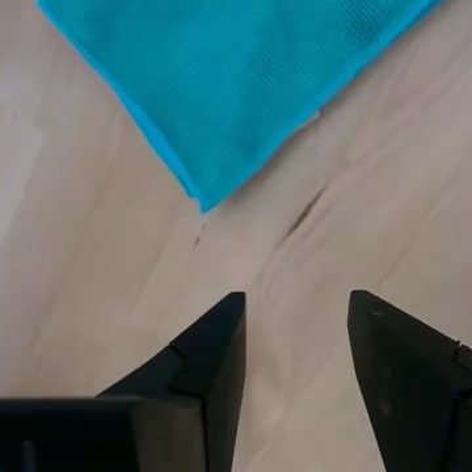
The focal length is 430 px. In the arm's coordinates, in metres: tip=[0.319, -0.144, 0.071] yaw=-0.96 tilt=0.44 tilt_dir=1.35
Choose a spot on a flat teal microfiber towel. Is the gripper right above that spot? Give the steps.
Flat teal microfiber towel: pixel (227, 71)
Where the gripper would land: (334, 279)
Error right in the image ≈ -0.044 m
Error up in the image ≈ 0.089 m
Image right, in the arm's axes = (cos(yaw), sin(yaw)) = (cos(-0.96), sin(-0.96)) = (0.574, -0.819)
Image up, in the arm's axes = (-sin(yaw), cos(yaw)) = (0.819, 0.574)
Move = error right * image right + error up * image up = -0.044 * (0.574, -0.819) + 0.089 * (0.819, 0.574) = (0.048, 0.087) m
Goal = tip + move = (0.319, -0.144) + (0.048, 0.087) = (0.367, -0.057) m
Length of the move = sqrt(0.048^2 + 0.087^2) = 0.099 m
Lined up (within 0.02 m)? 0.099 >= 0.02, so no
